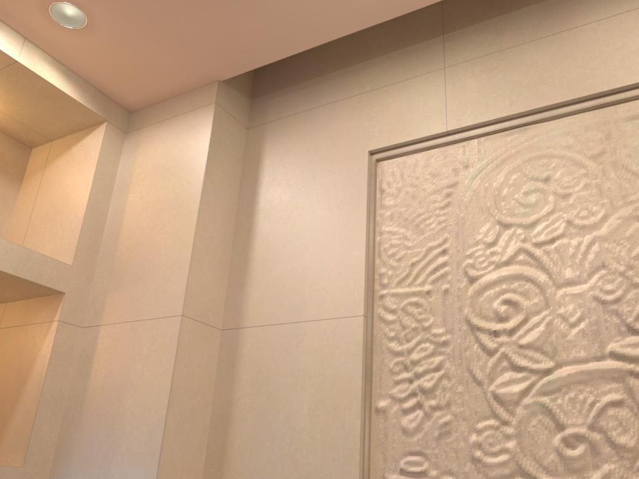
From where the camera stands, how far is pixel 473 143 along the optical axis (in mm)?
1382

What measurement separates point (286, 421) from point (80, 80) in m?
1.17

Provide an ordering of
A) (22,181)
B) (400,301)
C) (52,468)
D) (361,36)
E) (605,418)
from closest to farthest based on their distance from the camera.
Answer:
(605,418) < (400,301) < (52,468) < (361,36) < (22,181)

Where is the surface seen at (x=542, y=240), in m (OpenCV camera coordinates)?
(0.47, 0.00, 1.20)

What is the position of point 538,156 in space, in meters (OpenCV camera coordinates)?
(0.49, -0.19, 1.28)

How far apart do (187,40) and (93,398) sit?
3.20ft

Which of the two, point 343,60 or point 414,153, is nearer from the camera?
point 414,153

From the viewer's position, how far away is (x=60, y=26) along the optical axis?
60.5 inches

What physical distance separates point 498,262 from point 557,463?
0.41 meters

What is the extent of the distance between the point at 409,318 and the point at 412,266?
0.12 metres

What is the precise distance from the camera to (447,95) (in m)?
1.44

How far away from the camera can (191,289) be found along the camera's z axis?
1462 mm

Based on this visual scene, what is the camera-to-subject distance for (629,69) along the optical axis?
1223 mm

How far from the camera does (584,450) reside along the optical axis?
1.03 meters

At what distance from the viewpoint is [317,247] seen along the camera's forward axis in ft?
4.84

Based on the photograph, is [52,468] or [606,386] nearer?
[606,386]

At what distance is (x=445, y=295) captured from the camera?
1.27 meters

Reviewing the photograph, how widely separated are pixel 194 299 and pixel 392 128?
0.67m

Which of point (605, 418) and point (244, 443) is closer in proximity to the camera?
point (605, 418)

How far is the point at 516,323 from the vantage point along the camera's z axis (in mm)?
1170

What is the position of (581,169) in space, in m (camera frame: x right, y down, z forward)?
(0.56, -0.15, 1.22)

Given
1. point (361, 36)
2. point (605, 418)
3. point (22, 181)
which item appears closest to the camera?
point (605, 418)

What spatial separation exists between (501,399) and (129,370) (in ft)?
2.93
